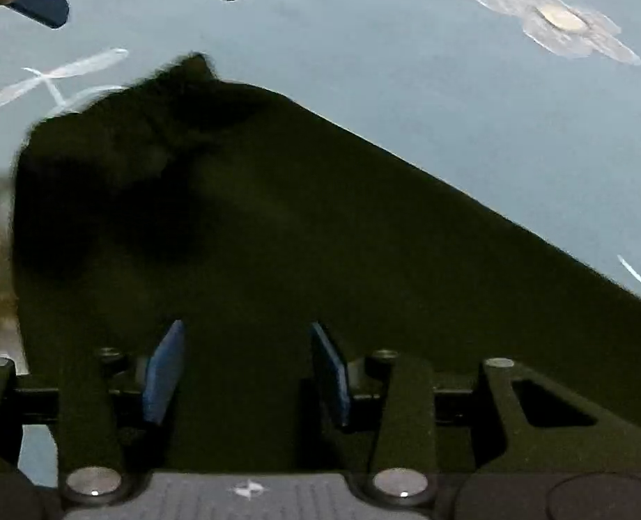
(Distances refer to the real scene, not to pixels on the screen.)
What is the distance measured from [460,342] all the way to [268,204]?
10.2 cm

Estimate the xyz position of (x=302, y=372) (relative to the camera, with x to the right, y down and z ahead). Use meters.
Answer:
(-0.006, 0.038, 0.173)

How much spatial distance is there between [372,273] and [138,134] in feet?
0.497

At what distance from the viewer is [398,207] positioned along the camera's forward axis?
0.223 meters

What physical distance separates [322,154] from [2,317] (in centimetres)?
16.8

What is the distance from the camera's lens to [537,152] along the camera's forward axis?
30.4 cm

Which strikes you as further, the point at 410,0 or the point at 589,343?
the point at 410,0

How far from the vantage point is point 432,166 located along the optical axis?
0.945 feet

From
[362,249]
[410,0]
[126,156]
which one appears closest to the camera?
[362,249]

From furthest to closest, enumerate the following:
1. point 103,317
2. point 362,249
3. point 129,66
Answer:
point 129,66
point 362,249
point 103,317

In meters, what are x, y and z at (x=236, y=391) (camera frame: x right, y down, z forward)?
(-0.027, 0.044, 0.166)

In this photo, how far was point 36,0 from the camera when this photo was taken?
0.688ft

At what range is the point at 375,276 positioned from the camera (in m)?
0.202

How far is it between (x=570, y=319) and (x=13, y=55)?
0.477m

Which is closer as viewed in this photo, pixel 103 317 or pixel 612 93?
pixel 103 317

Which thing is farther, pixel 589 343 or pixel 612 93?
pixel 612 93

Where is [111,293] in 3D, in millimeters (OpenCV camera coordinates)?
(-79, 14, 186)

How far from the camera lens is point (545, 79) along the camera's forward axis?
1.226 feet

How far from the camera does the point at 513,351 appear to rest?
17.9 cm

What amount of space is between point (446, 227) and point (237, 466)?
128 mm

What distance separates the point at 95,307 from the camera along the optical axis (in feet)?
0.591

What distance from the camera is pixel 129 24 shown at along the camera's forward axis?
424 millimetres

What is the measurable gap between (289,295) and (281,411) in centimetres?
4.7
